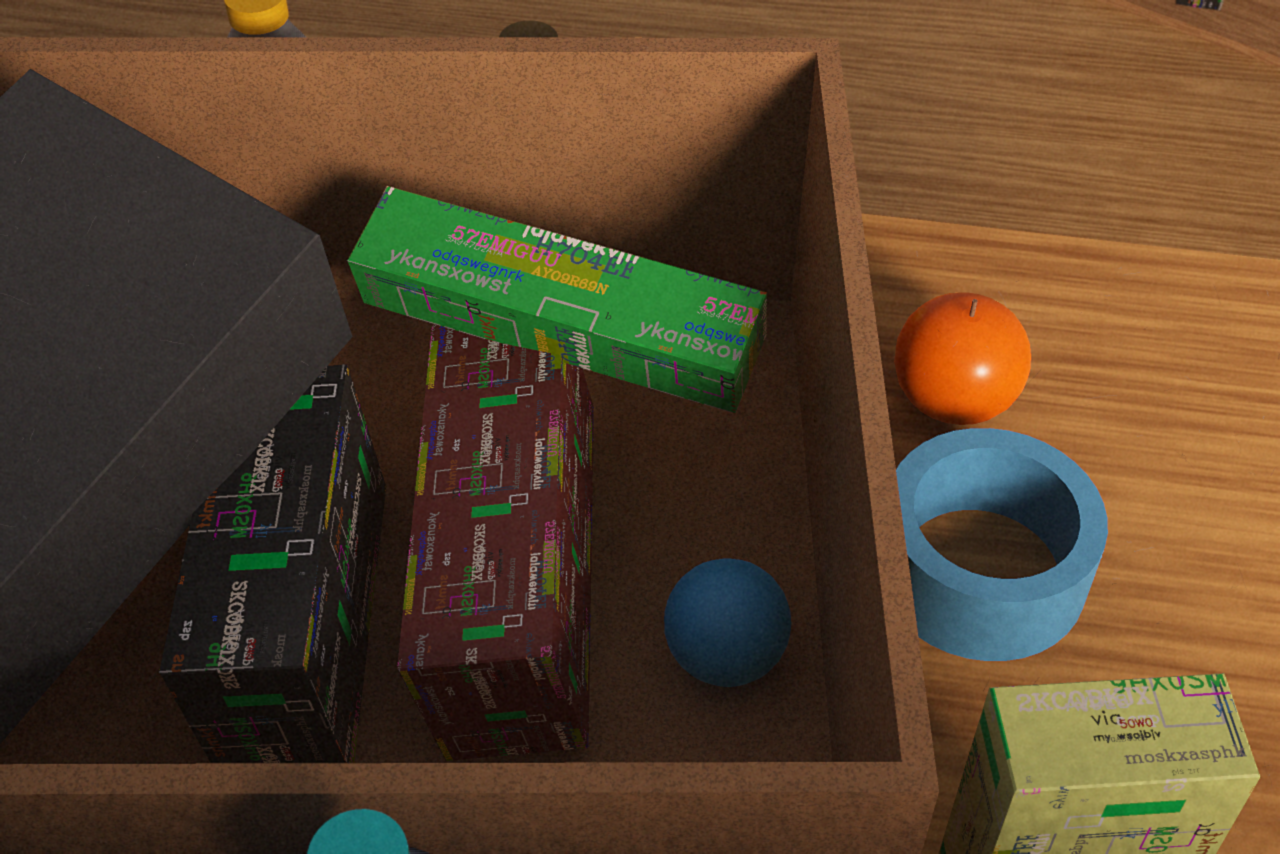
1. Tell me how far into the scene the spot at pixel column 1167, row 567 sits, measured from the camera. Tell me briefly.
Roughly 81.6 cm from the viewpoint.
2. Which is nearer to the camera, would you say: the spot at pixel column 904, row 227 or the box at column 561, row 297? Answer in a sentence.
The closer one is the box at column 561, row 297.
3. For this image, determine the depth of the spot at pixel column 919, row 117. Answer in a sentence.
That's 243.8 cm.
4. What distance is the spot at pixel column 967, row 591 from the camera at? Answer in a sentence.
I'd estimate 74.8 cm.
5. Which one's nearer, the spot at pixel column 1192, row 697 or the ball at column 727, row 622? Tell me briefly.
the spot at pixel column 1192, row 697
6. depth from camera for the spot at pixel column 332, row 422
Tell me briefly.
Roughly 74.5 cm from the viewpoint.
